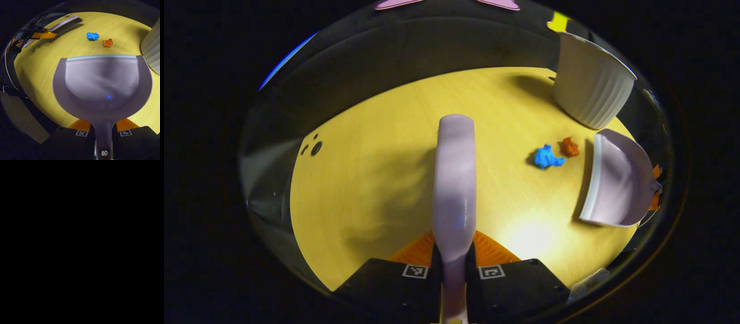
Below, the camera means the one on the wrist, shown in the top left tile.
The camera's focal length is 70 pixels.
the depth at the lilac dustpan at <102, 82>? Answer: 15.1 centimetres
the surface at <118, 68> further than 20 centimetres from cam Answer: no
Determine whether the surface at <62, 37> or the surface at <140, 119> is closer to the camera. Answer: the surface at <140, 119>
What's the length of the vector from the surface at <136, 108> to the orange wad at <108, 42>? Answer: 21.7 centimetres
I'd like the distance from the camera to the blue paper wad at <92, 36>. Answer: 20.0 centimetres
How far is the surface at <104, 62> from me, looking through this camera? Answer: 15.3 centimetres
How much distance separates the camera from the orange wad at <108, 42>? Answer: 18.3 centimetres
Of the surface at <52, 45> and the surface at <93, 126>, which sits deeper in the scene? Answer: the surface at <52, 45>
